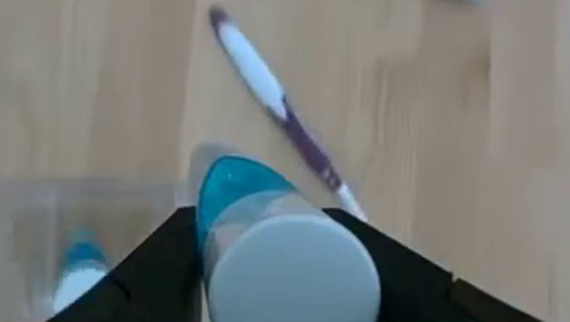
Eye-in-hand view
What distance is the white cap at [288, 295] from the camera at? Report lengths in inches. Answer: The distance from the camera to the white cap at [288, 295] is 3.0 inches.
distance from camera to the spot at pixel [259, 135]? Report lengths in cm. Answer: Along the camera's viewing axis, the spot at pixel [259, 135] is 30.2 centimeters out.
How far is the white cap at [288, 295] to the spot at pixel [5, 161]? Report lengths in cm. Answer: The white cap at [288, 295] and the spot at pixel [5, 161] are 22.7 centimeters apart.
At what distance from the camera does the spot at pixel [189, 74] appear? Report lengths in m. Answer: The spot at pixel [189, 74] sits 0.289 meters from the camera.
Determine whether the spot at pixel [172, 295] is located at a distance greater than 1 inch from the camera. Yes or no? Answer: Yes
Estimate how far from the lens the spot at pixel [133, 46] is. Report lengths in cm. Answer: From the lens, the spot at pixel [133, 46] is about 27.9 centimeters away.
